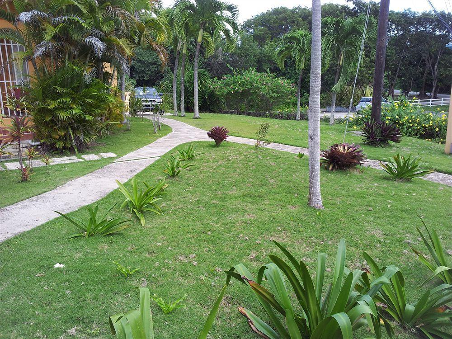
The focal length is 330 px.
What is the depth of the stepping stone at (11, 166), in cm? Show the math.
Edges: (5, 166), (20, 165)
True size ~ 35.5 cm
Apparent size = sqrt((20 - 5)**2 + (166 - 165)**2) = 15 px
Depth = focal length * true size / apparent size = 330 * 35.5 / 15 = 781.0 cm
